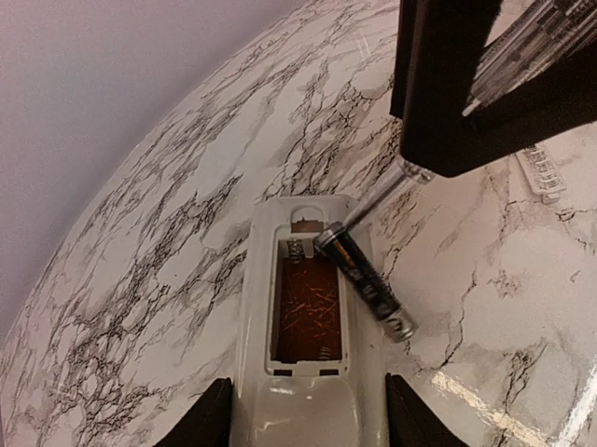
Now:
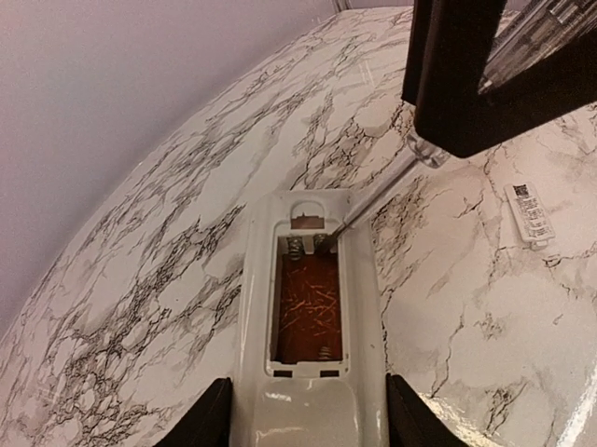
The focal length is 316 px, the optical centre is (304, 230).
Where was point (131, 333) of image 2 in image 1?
[131, 314]
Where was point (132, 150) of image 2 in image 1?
[129, 133]
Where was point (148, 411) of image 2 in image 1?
[149, 392]
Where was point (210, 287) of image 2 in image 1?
[208, 259]
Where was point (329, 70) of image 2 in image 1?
[324, 39]
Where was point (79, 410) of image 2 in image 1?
[83, 396]
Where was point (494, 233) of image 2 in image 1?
[503, 187]
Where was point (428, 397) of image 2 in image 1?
[441, 362]
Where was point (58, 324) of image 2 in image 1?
[60, 312]
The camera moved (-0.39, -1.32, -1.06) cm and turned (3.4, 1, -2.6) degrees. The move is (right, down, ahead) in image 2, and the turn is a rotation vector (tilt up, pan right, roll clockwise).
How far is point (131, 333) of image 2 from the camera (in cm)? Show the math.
In image 1: (131, 314)
Lens distortion: too large to triangulate
Estimated depth ≈ 25.8 cm
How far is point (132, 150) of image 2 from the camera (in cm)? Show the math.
In image 1: (129, 133)
Lens distortion: too large to triangulate
Estimated depth ≈ 51.3 cm
